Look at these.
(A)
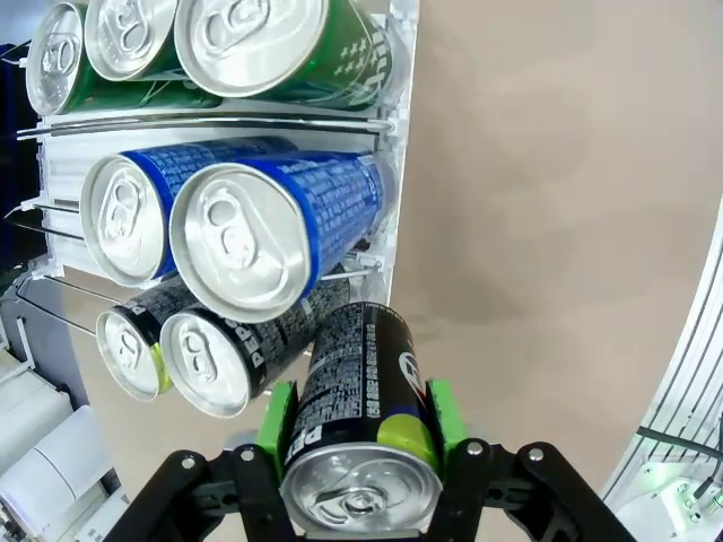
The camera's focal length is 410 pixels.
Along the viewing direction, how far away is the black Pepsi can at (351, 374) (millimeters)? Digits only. 134
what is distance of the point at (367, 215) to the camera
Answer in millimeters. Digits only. 183
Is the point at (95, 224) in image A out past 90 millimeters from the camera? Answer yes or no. yes
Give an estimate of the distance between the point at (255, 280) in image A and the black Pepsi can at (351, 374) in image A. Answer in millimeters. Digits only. 44
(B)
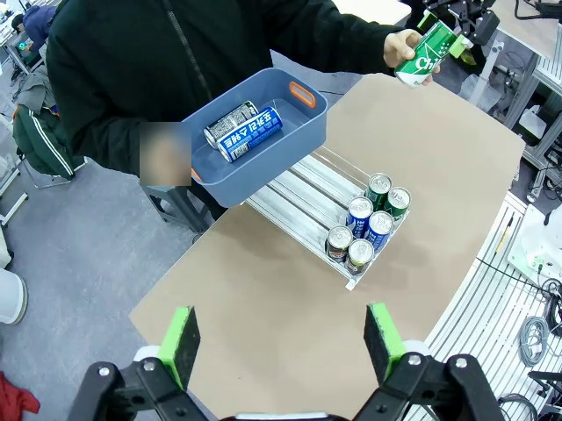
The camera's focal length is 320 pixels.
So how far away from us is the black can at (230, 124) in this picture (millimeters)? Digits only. 614
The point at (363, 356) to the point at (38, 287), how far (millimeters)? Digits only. 2232
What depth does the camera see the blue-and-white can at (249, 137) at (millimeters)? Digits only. 600
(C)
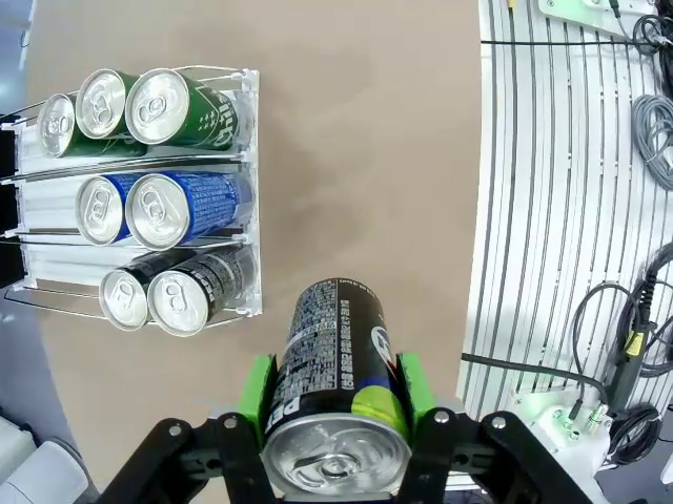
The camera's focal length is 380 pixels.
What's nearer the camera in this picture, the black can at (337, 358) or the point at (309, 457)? point at (309, 457)
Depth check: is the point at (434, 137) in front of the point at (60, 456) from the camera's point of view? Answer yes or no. yes
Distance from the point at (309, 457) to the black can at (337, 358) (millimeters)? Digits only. 36
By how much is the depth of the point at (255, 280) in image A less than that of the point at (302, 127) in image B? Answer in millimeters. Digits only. 423
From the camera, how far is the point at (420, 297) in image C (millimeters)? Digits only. 377
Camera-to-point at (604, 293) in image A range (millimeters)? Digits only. 235
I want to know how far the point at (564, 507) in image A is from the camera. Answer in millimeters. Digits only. 78
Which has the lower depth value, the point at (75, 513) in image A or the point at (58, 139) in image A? point at (58, 139) in image A
